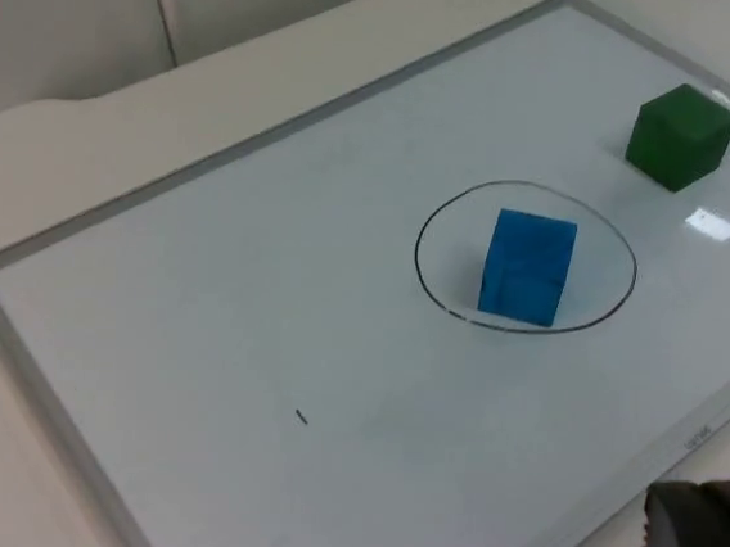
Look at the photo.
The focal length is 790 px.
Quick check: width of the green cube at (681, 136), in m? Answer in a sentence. Width-wise, the green cube at (681, 136) comes in at 0.073 metres.
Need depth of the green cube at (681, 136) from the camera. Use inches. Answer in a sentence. The distance between the lens and the green cube at (681, 136) is 21.7 inches.
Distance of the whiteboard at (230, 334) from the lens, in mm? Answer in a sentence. The camera sees the whiteboard at (230, 334) at a depth of 498 millimetres.
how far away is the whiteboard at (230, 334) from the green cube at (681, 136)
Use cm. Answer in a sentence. The actual distance between the green cube at (681, 136) and the whiteboard at (230, 334) is close to 33.6 centimetres.
